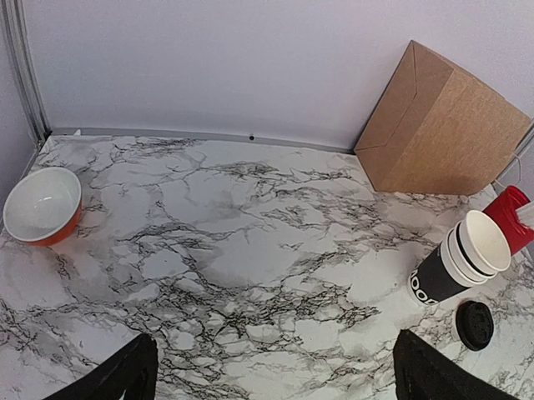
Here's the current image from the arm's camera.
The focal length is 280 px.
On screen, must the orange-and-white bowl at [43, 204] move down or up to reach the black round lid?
down
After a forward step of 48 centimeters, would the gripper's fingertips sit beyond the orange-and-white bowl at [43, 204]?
yep
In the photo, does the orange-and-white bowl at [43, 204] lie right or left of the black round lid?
left
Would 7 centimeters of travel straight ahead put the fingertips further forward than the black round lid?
nope
